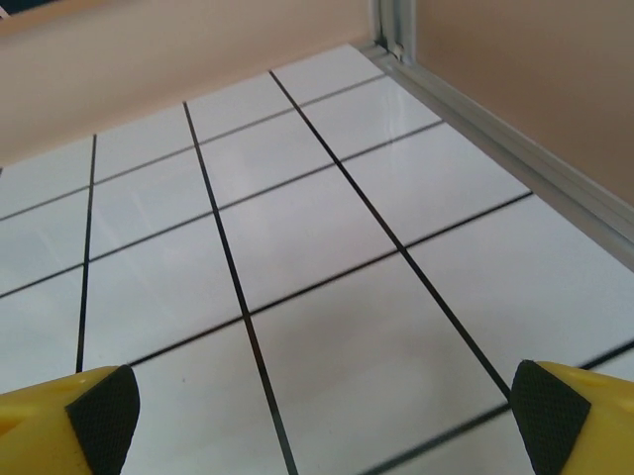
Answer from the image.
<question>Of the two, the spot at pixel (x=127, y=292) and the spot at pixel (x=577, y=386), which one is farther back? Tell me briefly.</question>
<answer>Looks like the spot at pixel (x=127, y=292).</answer>
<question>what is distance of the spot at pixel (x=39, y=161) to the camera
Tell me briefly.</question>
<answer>Roughly 0.396 m from the viewpoint.</answer>
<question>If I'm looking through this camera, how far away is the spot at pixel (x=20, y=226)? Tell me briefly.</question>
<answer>Somewhere near 0.327 m.</answer>
